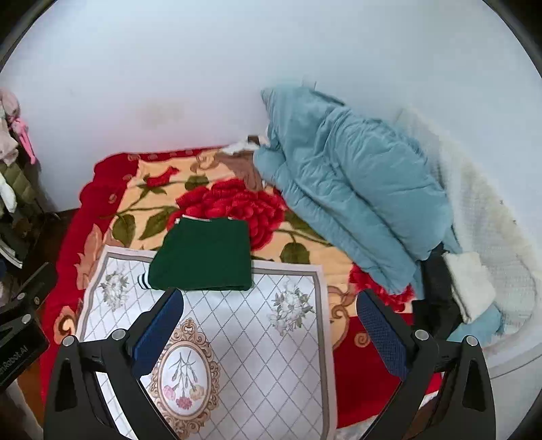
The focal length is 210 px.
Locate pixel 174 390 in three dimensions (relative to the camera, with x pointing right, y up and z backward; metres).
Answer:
(-0.253, -0.423, -0.387)

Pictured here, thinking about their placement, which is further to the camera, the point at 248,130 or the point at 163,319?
the point at 248,130

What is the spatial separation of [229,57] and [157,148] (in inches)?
25.63

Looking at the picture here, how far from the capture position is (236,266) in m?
0.62

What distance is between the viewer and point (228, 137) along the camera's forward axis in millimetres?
1076

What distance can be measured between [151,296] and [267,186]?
2.115ft

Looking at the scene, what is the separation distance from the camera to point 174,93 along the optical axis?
2.649 ft

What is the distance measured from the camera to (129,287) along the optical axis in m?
0.56

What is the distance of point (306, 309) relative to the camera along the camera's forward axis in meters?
0.60

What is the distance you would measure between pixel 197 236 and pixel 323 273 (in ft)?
1.43

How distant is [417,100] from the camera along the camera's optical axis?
935 millimetres

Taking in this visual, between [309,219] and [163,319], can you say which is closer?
[163,319]

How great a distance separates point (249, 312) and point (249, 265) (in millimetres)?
143

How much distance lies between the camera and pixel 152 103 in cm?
81.2

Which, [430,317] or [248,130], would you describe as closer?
[430,317]

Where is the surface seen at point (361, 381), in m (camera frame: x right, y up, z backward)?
(0.268, -0.447, -0.454)

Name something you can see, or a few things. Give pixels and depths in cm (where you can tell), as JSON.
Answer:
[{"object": "pale blue padded quilt", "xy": [352, 189], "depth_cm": 70.0}, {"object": "fluffy white blanket", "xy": [487, 217]}, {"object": "green garment", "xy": [203, 255], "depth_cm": 62.0}]

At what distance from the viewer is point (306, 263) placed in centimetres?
70.3
